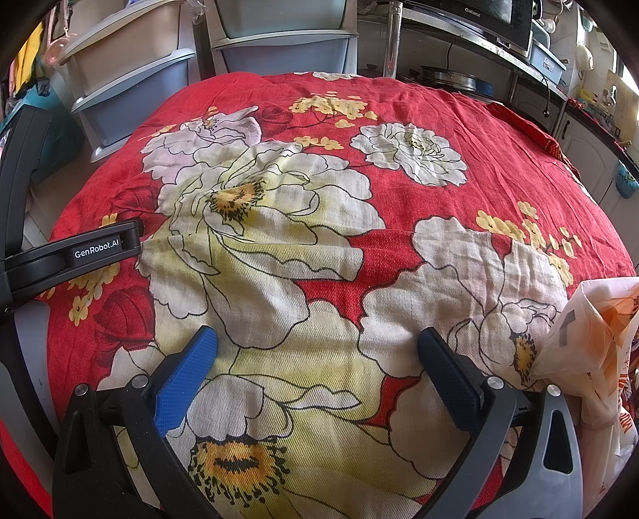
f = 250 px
Prompt: Which one is farther, camera-wise: the surface at (x=308, y=279) or the surface at (x=335, y=417)?
Response: The surface at (x=308, y=279).

Prompt: Find out if the surface at (x=290, y=281) is farther than 20 cm from the camera
Response: No.

Prompt: Which of the surface at (x=124, y=340) or the surface at (x=165, y=89) is the shorter distance from the camera?
Response: The surface at (x=124, y=340).

Prompt: does the surface at (x=304, y=423) sit closer to the lens than the surface at (x=454, y=103) does
Response: Yes.

Prompt: what is distance between the surface at (x=335, y=417) and the surface at (x=165, y=89)
A rough figure will do.
Response: 59 cm.

